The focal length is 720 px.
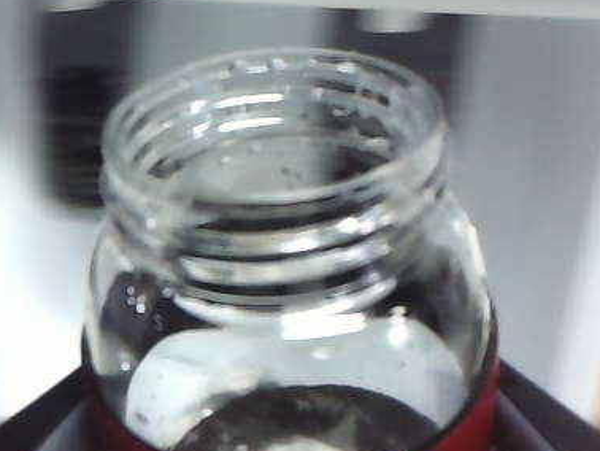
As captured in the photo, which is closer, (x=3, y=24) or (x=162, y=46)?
(x=162, y=46)

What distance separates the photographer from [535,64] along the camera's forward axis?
0.19 meters

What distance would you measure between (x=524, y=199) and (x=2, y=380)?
0.823ft

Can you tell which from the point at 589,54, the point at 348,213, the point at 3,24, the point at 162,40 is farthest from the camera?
the point at 3,24

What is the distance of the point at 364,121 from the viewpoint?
11.6 cm

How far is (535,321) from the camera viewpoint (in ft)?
0.76

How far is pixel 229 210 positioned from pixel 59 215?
254mm

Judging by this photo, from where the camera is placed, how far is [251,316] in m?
0.09

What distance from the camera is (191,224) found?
0.302 feet

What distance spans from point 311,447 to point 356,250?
0.03 meters

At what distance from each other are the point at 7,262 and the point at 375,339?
0.26 meters

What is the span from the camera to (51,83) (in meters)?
0.24

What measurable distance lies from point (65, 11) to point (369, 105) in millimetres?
152

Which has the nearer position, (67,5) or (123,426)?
(123,426)

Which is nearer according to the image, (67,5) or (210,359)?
(210,359)

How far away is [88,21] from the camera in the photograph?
23.1 centimetres

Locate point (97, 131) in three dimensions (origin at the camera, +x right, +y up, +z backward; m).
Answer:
(-0.069, 0.032, -0.244)

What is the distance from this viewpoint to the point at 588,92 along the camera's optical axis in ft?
0.62

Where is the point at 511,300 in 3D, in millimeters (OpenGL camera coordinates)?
(67, -24, -235)

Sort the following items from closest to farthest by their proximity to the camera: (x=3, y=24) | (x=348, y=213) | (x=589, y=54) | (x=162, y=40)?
(x=348, y=213) < (x=589, y=54) < (x=162, y=40) < (x=3, y=24)

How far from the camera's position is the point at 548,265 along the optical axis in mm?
220

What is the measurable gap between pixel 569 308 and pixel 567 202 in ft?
0.12

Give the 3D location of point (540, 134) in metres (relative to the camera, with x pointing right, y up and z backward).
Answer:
(0.067, 0.026, -0.202)
